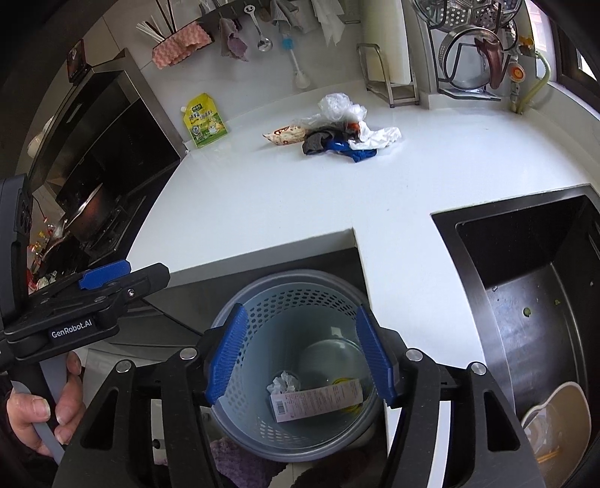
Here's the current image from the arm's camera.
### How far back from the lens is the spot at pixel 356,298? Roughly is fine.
Somewhere near 277 mm.

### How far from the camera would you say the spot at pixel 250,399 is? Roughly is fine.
I'd say 335 mm.

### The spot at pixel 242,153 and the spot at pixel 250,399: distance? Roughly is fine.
approx 524 mm

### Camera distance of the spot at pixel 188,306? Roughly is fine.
I'd estimate 451 mm.

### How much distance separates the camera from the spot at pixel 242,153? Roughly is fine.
Its depth is about 504 mm.

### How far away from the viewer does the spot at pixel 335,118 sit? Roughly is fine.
348 mm.

